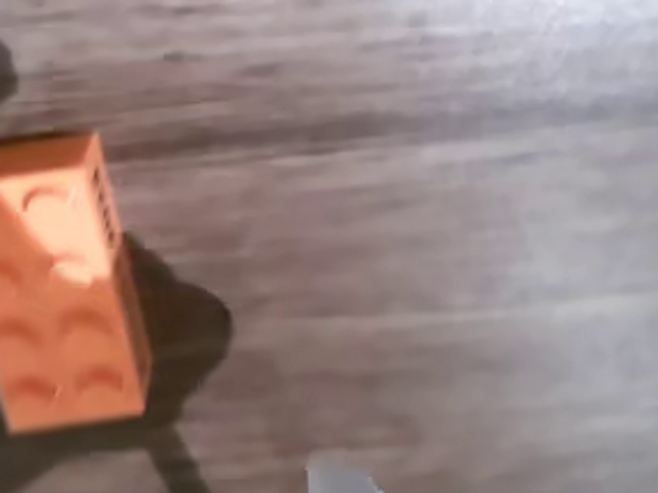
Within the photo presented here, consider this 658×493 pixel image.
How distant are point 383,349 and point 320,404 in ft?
0.037

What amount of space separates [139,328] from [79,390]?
0.033 ft

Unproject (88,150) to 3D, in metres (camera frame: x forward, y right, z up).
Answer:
(0.081, -0.025, 0.010)

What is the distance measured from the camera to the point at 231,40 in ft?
0.274

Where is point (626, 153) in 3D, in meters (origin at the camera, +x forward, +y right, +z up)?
(0.098, 0.034, 0.011)

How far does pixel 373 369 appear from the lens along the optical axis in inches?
4.19

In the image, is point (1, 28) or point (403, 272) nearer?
point (1, 28)

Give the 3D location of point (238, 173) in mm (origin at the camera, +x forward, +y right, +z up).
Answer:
(91, -10, 8)

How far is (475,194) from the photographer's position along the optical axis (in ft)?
0.318

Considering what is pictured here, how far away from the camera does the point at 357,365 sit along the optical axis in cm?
10.6

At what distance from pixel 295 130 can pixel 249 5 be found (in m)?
0.015

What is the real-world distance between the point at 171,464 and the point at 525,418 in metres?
0.048

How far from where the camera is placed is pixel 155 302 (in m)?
0.097

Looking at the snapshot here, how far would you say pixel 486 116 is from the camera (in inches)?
3.64

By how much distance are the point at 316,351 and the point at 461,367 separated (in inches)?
0.75

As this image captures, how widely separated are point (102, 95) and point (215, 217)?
19 mm

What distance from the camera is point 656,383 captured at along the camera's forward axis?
0.375ft

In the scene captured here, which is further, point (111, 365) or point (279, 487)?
point (279, 487)

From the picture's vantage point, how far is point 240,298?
0.323 feet

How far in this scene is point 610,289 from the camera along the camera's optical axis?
4.17 inches
